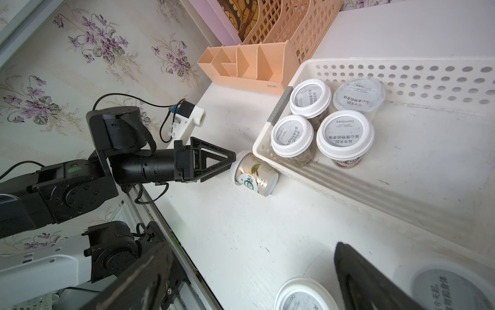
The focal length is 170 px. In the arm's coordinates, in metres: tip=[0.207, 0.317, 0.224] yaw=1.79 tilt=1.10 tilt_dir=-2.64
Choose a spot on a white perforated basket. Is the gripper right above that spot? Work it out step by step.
White perforated basket: at (423, 176)
Spot straight below the gripper: (321, 264)
Error right in the image: about 0.157 m
Error up in the image: about 0.098 m
Image right, in the arm's axes = (cos(yaw), sin(yaw)) = (cos(1.79), sin(1.79)) = (-0.217, 0.976)
Image up, in the arm's axes = (-sin(yaw), cos(yaw)) = (-0.976, -0.217)
Move = error right * image right + error up * image up = 0.157 * (-0.217, 0.976) + 0.098 * (-0.976, -0.217) = (-0.130, 0.132) m
New position = tip + move = (0.207, 0.317) + (-0.130, 0.132) = (0.077, 0.449) m
Length of the move = sqrt((-0.130)^2 + 0.132^2) = 0.185 m
Lined up (within 0.02 m)? 0.185 >= 0.02, so no
